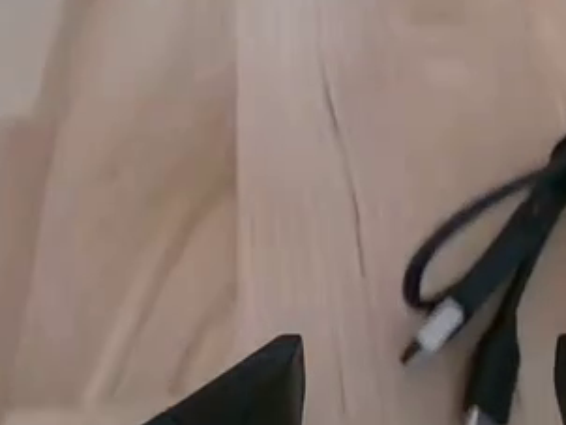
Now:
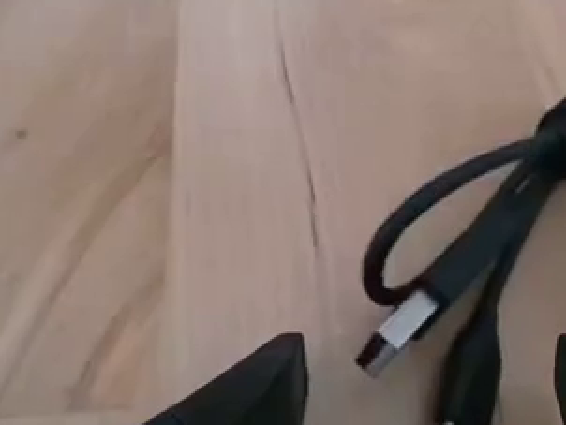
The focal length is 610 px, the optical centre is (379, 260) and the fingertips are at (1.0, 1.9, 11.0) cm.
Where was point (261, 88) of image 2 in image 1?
[309, 119]
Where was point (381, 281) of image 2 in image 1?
[418, 295]
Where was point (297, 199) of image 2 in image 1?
[344, 219]
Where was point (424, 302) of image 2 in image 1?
[453, 313]
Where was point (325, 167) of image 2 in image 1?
[367, 189]
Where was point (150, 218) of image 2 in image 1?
[223, 241]
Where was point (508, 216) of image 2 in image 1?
[523, 237]
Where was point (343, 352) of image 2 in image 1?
[388, 350]
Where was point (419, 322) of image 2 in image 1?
[451, 327]
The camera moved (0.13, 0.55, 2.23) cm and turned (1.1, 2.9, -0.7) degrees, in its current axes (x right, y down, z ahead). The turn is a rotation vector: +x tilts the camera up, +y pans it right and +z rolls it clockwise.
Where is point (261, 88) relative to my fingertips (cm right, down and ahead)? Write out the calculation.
In image 1: (309, 119)
Lens distortion: small
With the camera's turn undone = (309, 119) rotated by (-1.1, -2.9, 0.7) degrees = (280, 129)
Shift in y = 129 - 88 = 41 px
Pixels from centre = 129 - 260 = -131 px
Depth = (focal length * move down - pixels from centre * move ahead) / shift = (610 * 0.55 - (-131) * 2.23) / 41 = (335.5 - (-292.13)) / 41 = 627.63 / 41 = 15.3 cm
Right of the camera = (x - centre x) * depth / focal length = (261 - 379) * 15.3 / 610 = -3.0 cm
Down from the camera = (y - centre y) * depth / focal length = (88 - 260) * 15.3 / 610 = -4.3 cm
From the fingertips = (right, down, depth) - fingertips = (-3.0, -4.3, 15.3) - (1.0, 1.9, 11.0) = (-4.0, -6.2, 4.3) cm
Between the fingers? no
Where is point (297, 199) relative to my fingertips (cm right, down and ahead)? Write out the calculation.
In image 1: (344, 219)
Lens distortion: small
With the camera's turn undone = (344, 219) rotated by (-1.1, -2.9, 0.7) degrees = (313, 230)
Shift in y = 230 - 199 = 31 px
Pixels from centre = 230 - 260 = -30 px
Depth = (focal length * move down - pixels from centre * move ahead) / shift = (610 * 0.55 - (-30) * 2.23) / 31 = (335.5 - (-66.9)) / 31 = 402.4 / 31 = 13.0 cm
Right of the camera = (x - centre x) * depth / focal length = (297 - 379) * 13.0 / 610 = -1.7 cm
Down from the camera = (y - centre y) * depth / focal length = (199 - 260) * 13.0 / 610 = -1.3 cm
From the fingertips = (right, down, depth) - fingertips = (-1.7, -1.3, 13.0) - (1.0, 1.9, 11.0) = (-2.7, -3.2, 2.0) cm
Between the fingers? no
